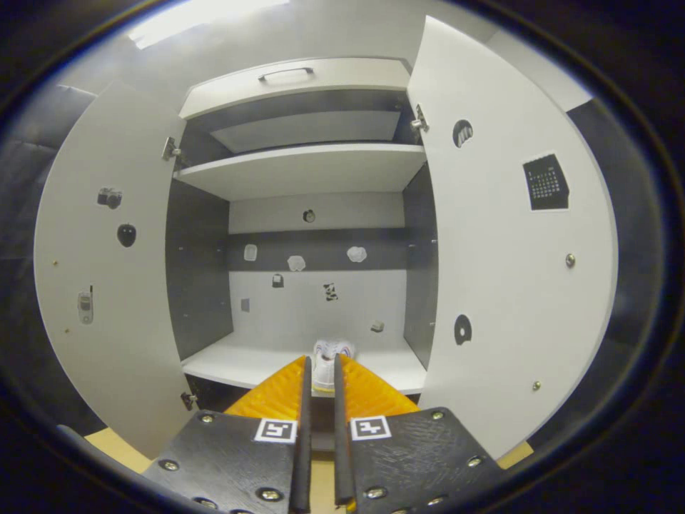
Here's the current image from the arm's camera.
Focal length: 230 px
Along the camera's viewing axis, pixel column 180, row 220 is 38.1 centimeters out.
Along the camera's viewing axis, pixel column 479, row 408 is 13.5 centimeters out.
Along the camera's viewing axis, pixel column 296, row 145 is 58.9 centimeters out.
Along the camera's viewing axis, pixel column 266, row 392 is 9.0 centimeters out.
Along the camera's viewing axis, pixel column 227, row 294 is 57.8 centimeters out.
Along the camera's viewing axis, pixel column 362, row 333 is 58.2 centimeters out.
